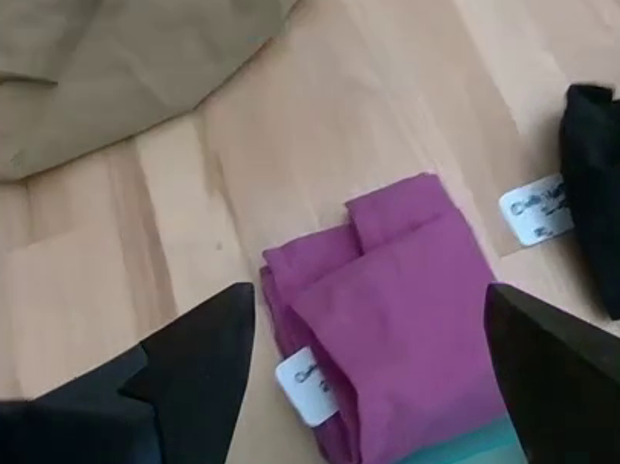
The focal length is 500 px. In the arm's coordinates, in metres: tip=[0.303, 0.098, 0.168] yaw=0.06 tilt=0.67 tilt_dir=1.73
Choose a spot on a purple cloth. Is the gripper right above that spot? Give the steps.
Purple cloth: at (376, 283)
Where the gripper would land: (369, 338)
Offset right in the picture ~ 0.004 m
Offset up in the picture ~ 0.029 m
Picture right, in the arm's axes = (cos(yaw), sin(yaw)) = (cos(0.06), sin(0.06)) = (0.998, 0.060)
Picture up, in the arm's axes = (-sin(yaw), cos(yaw)) = (-0.060, 0.998)
Move = offset right * picture right + offset up * picture up = 0.004 * (0.998, 0.060) + 0.029 * (-0.060, 0.998) = (0.002, 0.029) m
Target = tip + move = (0.303, 0.098) + (0.002, 0.029) = (0.305, 0.127) m
Distance to move = sqrt(0.002**2 + 0.029**2) = 0.029 m
Lined up (within 0.02 m)? 0.029 >= 0.02, so no
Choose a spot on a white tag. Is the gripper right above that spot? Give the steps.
White tag: at (301, 380)
Where the gripper would land: (369, 338)
Offset right in the picture ~ -0.034 m
Offset up in the picture ~ -0.018 m
Picture right, in the arm's axes = (cos(yaw), sin(yaw)) = (cos(0.06), sin(0.06)) = (0.998, 0.060)
Picture up, in the arm's axes = (-sin(yaw), cos(yaw)) = (-0.060, 0.998)
Move = offset right * picture right + offset up * picture up = -0.034 * (0.998, 0.060) + (-0.018) * (-0.060, 0.998) = (-0.033, -0.020) m
Target = tip + move = (0.303, 0.098) + (-0.033, -0.020) = (0.270, 0.078) m
Distance to move = sqrt((-0.033)**2 + (-0.020)**2) = 0.039 m
Lined up (within 0.02 m)? 0.039 >= 0.02, so no
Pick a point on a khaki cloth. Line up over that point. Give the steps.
Khaki cloth: at (112, 25)
Where the gripper would land: (369, 338)
Offset right in the picture ~ -0.153 m
Offset up in the picture ~ 0.188 m
Picture right, in the arm's axes = (cos(yaw), sin(yaw)) = (cos(0.06), sin(0.06)) = (0.998, 0.060)
Picture up, in the arm's axes = (-sin(yaw), cos(yaw)) = (-0.060, 0.998)
Move = offset right * picture right + offset up * picture up = -0.153 * (0.998, 0.060) + 0.188 * (-0.060, 0.998) = (-0.164, 0.178) m
Target = tip + move = (0.303, 0.098) + (-0.164, 0.178) = (0.139, 0.276) m
Distance to move = sqrt((-0.164)**2 + 0.178**2) = 0.242 m
Already lined up (within 0.02 m)? 0.242 >= 0.02, so no
